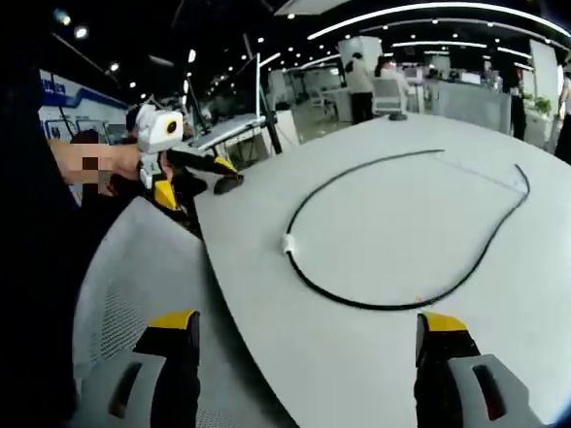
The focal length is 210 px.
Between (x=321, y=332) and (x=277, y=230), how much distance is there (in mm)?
215

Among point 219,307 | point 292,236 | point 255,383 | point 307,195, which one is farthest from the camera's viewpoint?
point 307,195

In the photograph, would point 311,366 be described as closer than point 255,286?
Yes

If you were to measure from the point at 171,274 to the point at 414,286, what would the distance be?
0.356 m

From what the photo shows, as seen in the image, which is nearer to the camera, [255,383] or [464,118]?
[255,383]

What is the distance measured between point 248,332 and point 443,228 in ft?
1.077

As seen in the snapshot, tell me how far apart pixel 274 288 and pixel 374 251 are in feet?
0.500

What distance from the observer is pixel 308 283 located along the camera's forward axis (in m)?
0.260

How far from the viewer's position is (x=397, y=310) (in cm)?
19.2

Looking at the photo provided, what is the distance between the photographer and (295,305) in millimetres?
243

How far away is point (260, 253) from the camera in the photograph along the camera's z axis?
0.342 metres

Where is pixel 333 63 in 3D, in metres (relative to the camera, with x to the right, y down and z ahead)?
(1.177, -3.975, 4.236)

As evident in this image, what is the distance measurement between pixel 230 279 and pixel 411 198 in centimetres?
36.0

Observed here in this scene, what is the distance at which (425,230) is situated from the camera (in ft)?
0.889

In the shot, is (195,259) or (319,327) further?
(195,259)

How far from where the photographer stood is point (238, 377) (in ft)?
0.589

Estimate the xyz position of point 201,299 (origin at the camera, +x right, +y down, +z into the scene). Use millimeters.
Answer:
(-137, 136, 291)

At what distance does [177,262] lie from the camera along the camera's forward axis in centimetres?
32.1

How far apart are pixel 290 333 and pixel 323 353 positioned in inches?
1.88

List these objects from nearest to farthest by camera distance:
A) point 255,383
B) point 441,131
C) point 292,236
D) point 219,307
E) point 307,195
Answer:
point 255,383 < point 219,307 < point 292,236 < point 307,195 < point 441,131

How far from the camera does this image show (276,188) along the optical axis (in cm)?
52.7

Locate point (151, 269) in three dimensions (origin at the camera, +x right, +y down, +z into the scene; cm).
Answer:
(-21.0, 8.4, 26.0)

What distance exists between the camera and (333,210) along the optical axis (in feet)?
1.268
